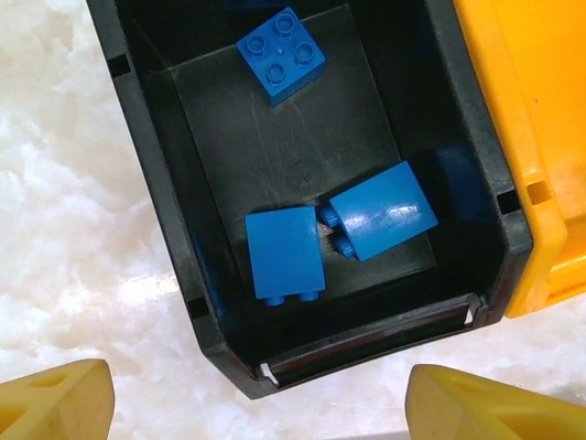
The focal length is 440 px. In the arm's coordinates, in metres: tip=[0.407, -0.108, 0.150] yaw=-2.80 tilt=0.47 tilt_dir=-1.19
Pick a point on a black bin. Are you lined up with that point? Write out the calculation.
Black bin: at (393, 98)
Going straight down, the gripper lands at: (264, 305)
Error right in the image ~ 0.061 m
Error up in the image ~ 0.096 m
Image right, in the arm's axes = (cos(yaw), sin(yaw)) = (cos(-2.80), sin(-2.80)) = (-0.942, -0.335)
Image up, in the arm's axes = (-sin(yaw), cos(yaw)) = (0.335, -0.942)
Move = error right * image right + error up * image up = 0.061 * (-0.942, -0.335) + 0.096 * (0.335, -0.942) = (-0.025, -0.111) m
New position = tip + move = (0.407, -0.108) + (-0.025, -0.111) = (0.382, -0.219) m
Distance to move = sqrt((-0.025)**2 + (-0.111)**2) = 0.114 m
Lined up (within 0.02 m)? 0.114 >= 0.02, so no
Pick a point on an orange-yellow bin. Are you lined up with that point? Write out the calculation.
Orange-yellow bin: at (535, 15)
Going straight down, the gripper lands at: (264, 305)
Error right in the image ~ 0.136 m
Error up in the image ~ 0.143 m
Image right, in the arm's axes = (cos(yaw), sin(yaw)) = (cos(-2.80), sin(-2.80)) = (-0.942, -0.335)
Image up, in the arm's axes = (-sin(yaw), cos(yaw)) = (0.335, -0.942)
Move = error right * image right + error up * image up = 0.136 * (-0.942, -0.335) + 0.143 * (0.335, -0.942) = (-0.080, -0.180) m
New position = tip + move = (0.407, -0.108) + (-0.080, -0.180) = (0.327, -0.288) m
Distance to move = sqrt((-0.080)**2 + (-0.180)**2) = 0.197 m
Lined up (within 0.02 m)? 0.197 >= 0.02, so no
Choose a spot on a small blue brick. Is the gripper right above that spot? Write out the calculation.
Small blue brick: at (283, 56)
Going straight down, the gripper lands at: (264, 305)
Error right in the image ~ 0.009 m
Error up in the image ~ 0.117 m
Image right, in the arm's axes = (cos(yaw), sin(yaw)) = (cos(-2.80), sin(-2.80)) = (-0.942, -0.335)
Image up, in the arm's axes = (-sin(yaw), cos(yaw)) = (0.335, -0.942)
Move = error right * image right + error up * image up = 0.009 * (-0.942, -0.335) + 0.117 * (0.335, -0.942) = (0.031, -0.113) m
New position = tip + move = (0.407, -0.108) + (0.031, -0.113) = (0.438, -0.221) m
Distance to move = sqrt(0.031**2 + (-0.113)**2) = 0.117 m
Lined up (within 0.02 m)? 0.117 >= 0.02, so no
